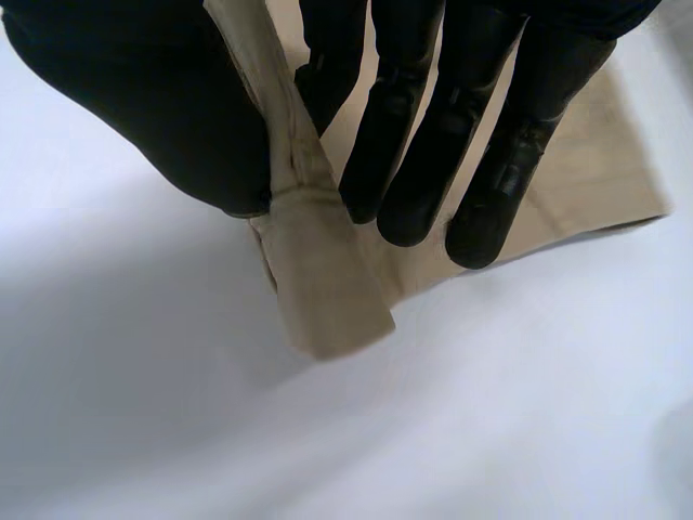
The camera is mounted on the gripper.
Less than 8 inches between the lens and the point at column 641, row 388?
A: Yes
B: No
B: No
Say how far the point at column 122, row 288 is from the point at column 641, row 388.
A: 8.8 inches
B: 12.9 inches
B: 12.9 inches
how much behind the point at column 63, row 150 is the point at column 609, row 232
A: 6.7 inches
B: 4.1 inches
A: 6.7 inches
How long would a straight line from the point at column 63, row 150 to the point at column 554, row 423 be?
A: 3.2 inches
B: 11.0 inches
C: 1.7 inches
D: 5.9 inches
B: 11.0 inches
